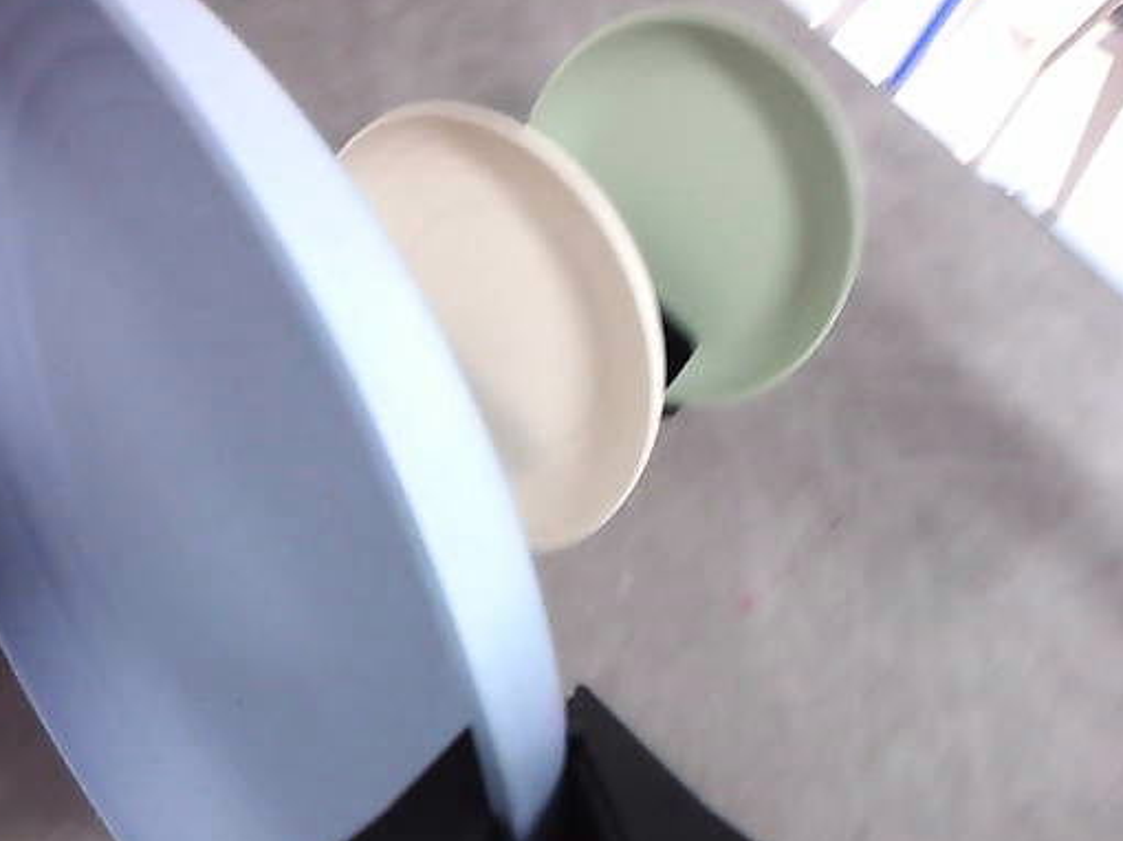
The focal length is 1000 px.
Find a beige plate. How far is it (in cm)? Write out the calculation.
Location: (525, 263)
Edge pixels: (439, 102), (629, 487)
Size in the image = sqrt((629 - 439)^2 + (487 - 102)^2) = 429 px
Real size: about 17.2 cm
Distance = focal length * real size / size in the image = 1000 * 17.2 / 429 = 40.1 cm
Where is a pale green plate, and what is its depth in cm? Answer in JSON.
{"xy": [716, 148], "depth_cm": 49.4}
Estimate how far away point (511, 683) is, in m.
0.09
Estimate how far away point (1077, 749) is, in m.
0.56
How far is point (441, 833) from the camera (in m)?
0.09
